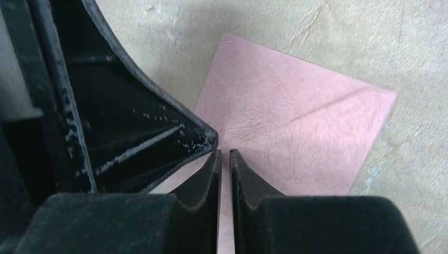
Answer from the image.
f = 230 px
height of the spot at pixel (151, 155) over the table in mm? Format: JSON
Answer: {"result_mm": 49}
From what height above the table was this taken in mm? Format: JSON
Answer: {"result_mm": 151}
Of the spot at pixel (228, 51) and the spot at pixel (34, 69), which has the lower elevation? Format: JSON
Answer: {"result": "spot at pixel (228, 51)"}
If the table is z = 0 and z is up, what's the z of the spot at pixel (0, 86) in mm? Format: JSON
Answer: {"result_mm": 107}
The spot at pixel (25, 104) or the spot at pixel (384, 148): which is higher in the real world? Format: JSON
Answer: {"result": "spot at pixel (25, 104)"}
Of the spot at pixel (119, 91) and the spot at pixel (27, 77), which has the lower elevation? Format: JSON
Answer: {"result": "spot at pixel (119, 91)"}
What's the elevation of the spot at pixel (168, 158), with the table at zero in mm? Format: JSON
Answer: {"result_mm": 38}
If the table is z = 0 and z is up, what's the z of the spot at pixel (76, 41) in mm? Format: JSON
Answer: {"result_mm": 89}
